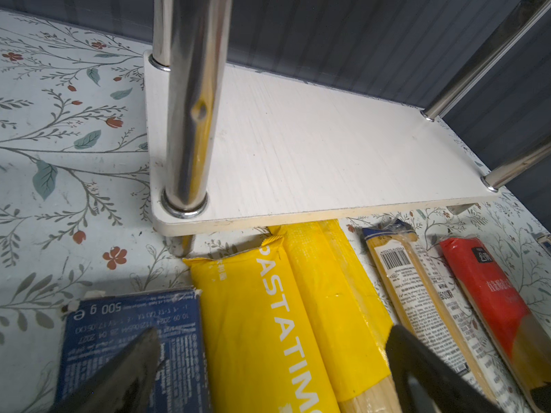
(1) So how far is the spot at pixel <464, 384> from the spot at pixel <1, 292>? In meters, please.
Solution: about 0.240 meters
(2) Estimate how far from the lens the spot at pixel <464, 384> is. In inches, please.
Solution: about 2.6 inches
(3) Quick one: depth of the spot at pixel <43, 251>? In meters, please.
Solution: about 0.165 meters
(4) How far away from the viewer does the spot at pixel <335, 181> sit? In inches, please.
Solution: about 9.0 inches
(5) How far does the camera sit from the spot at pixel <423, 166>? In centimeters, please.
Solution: about 31.8 centimeters
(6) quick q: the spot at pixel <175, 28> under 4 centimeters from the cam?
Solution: no
